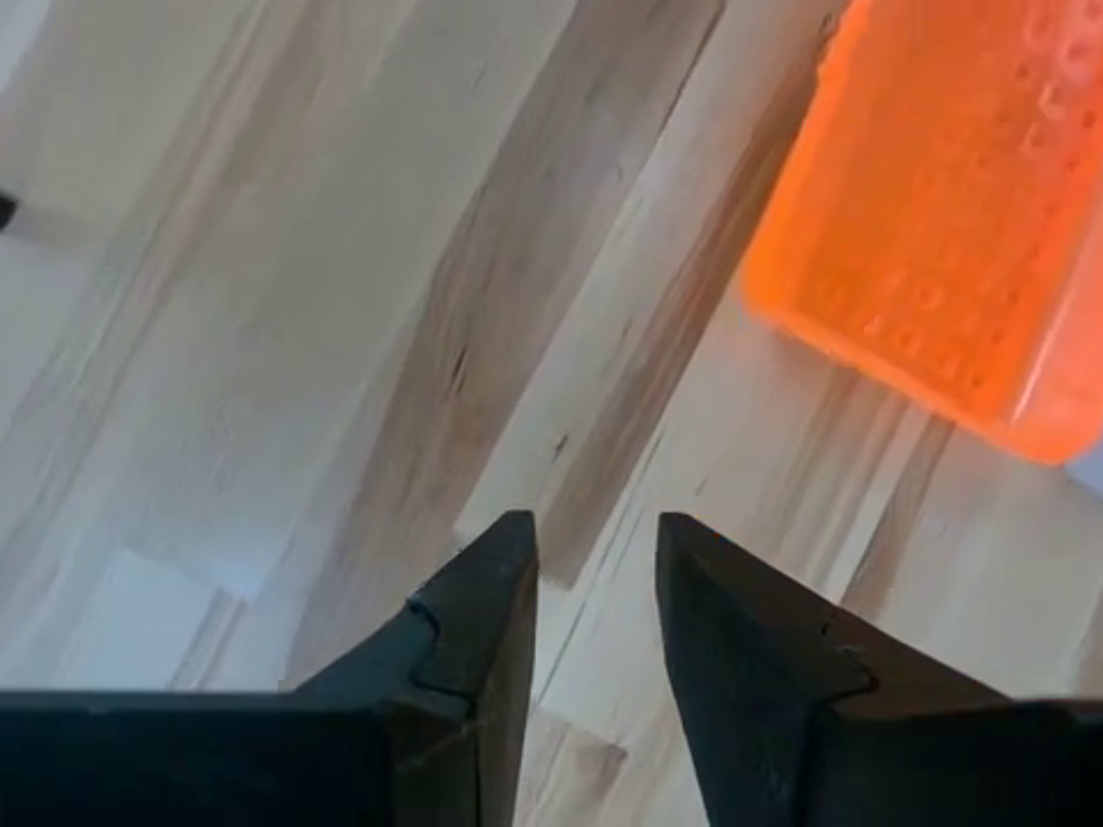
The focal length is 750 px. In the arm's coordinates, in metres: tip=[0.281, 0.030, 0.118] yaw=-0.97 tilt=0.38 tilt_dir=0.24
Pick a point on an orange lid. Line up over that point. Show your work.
Orange lid: pixel (996, 210)
Spot straight below the gripper: (516, 483)
Error right in the image ≈ 0.169 m
Error up in the image ≈ 0.093 m
Image right, in the arm's axes = (cos(yaw), sin(yaw)) = (cos(-0.97), sin(-0.97)) = (0.565, -0.825)
Image up, in the arm's axes = (-sin(yaw), cos(yaw)) = (0.825, 0.565)
Move = error right * image right + error up * image up = 0.169 * (0.565, -0.825) + 0.093 * (0.825, 0.565) = (0.172, -0.087) m
New position = tip + move = (0.281, 0.030) + (0.172, -0.087) = (0.453, -0.057) m
Length of the move = sqrt(0.172^2 + (-0.087)^2) = 0.193 m
Already lined up (within 0.02 m)? 0.193 >= 0.02, so no
